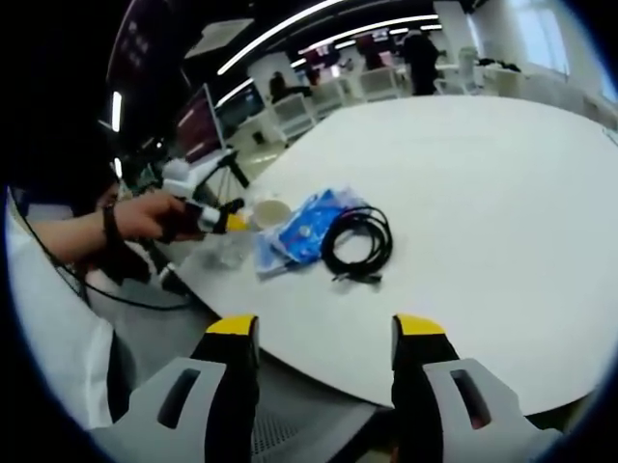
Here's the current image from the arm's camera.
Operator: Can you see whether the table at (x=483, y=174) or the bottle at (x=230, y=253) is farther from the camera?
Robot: The bottle lies farther out.
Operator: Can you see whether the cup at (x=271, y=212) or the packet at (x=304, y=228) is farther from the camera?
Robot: The cup lies farther out.
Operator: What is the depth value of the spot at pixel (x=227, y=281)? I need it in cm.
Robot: Close to 35.4cm.
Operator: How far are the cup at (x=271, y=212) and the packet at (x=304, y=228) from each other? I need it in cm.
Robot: The distance is about 9.2cm.
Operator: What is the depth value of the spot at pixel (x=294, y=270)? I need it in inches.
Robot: Its depth is about 12.3in.
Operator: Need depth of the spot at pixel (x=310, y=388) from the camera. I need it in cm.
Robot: The camera is 17.1cm from the spot at pixel (x=310, y=388).
